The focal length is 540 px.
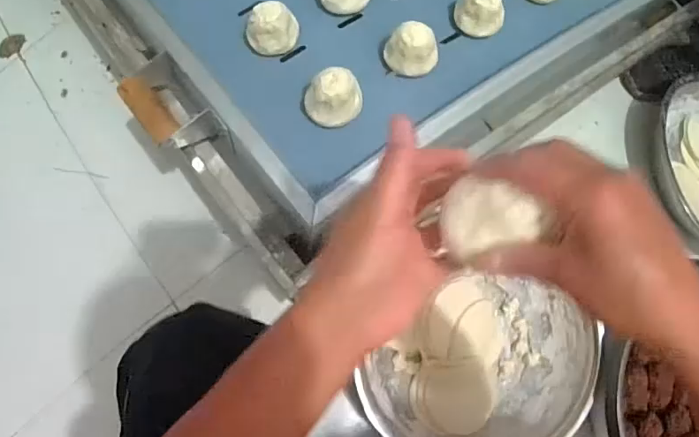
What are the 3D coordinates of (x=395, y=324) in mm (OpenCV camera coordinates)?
(27, 62, 310)

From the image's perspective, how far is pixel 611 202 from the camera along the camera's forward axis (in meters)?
0.237

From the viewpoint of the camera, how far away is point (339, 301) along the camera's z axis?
11.18 inches

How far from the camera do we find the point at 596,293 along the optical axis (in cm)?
23.8

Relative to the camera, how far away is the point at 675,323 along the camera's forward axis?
21.9cm

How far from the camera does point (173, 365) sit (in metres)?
0.604

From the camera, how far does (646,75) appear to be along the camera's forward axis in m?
0.962

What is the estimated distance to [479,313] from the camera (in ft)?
2.613

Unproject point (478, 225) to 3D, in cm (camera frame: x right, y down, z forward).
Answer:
(7.1, 0.3, 29.2)

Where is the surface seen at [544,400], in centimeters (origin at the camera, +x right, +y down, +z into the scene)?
(31.1, 28.0, 78.2)

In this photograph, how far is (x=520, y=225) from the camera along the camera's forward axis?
27.7 cm

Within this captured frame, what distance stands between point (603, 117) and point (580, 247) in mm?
849

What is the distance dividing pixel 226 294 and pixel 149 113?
0.362 metres

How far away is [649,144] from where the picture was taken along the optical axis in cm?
93.7
